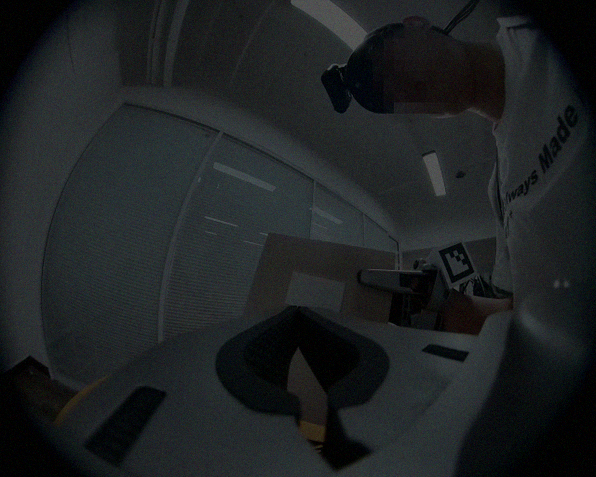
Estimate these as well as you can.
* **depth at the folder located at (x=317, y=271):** 0.2 metres
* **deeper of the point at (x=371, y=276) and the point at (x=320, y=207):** the point at (x=320, y=207)
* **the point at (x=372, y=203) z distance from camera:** 2.6 metres
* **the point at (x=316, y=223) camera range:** 1.5 metres
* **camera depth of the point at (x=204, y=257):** 0.9 metres
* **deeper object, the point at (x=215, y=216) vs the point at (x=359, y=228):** the point at (x=359, y=228)
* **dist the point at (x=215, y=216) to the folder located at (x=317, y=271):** 1.0 metres
